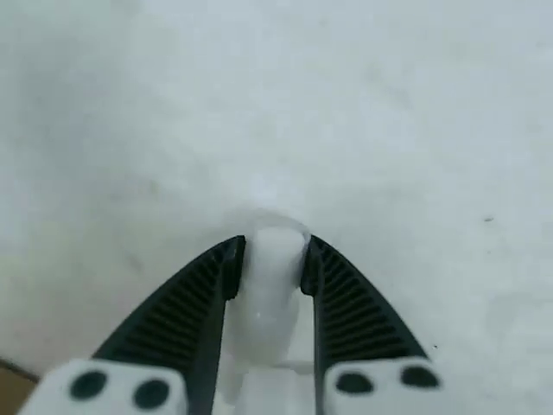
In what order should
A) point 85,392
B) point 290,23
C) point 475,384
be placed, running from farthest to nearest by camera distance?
1. point 475,384
2. point 290,23
3. point 85,392

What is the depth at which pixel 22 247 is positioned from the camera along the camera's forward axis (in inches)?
6.23

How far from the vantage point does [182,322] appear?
0.313 ft

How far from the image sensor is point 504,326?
152 mm

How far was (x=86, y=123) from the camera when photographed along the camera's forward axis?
0.14 metres

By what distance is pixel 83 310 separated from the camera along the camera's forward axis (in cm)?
16.7

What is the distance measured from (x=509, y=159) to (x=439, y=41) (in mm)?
46

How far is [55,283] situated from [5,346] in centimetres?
4.9

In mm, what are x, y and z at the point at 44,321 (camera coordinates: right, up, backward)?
(-106, -50, -172)

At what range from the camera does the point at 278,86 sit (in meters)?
0.13

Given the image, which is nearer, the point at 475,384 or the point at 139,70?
the point at 139,70

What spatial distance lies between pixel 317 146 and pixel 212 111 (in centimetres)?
3.7

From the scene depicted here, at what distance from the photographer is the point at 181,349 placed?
8.8 cm

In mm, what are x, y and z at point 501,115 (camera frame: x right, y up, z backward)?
(69, 29, -124)

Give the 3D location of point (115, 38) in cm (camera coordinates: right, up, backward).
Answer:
(-5.4, 5.4, -12.4)

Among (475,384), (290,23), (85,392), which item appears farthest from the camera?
(475,384)

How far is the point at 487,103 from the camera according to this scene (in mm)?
123

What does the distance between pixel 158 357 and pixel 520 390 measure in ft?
0.51

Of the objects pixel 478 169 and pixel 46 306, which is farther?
pixel 46 306

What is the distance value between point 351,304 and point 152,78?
0.10 meters

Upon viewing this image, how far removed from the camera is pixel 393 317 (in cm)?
9.6

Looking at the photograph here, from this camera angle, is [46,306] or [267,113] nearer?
[267,113]
